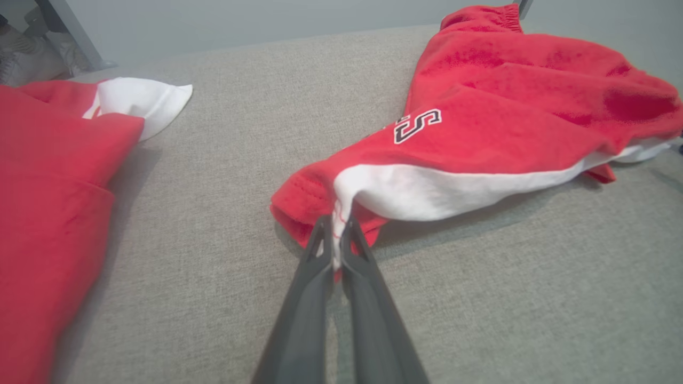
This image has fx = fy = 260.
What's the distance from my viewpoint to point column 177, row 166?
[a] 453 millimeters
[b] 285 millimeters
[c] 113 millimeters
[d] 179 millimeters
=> [d] 179 millimeters
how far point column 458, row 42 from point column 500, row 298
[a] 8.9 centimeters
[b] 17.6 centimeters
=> [b] 17.6 centimeters
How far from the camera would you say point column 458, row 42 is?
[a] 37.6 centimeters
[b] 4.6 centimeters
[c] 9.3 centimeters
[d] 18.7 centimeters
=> [d] 18.7 centimeters
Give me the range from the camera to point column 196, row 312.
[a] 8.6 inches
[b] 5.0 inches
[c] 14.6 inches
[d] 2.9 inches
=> [b] 5.0 inches
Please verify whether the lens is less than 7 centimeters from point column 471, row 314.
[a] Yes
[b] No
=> [b] No
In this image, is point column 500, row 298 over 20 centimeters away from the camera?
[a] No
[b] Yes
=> [a] No
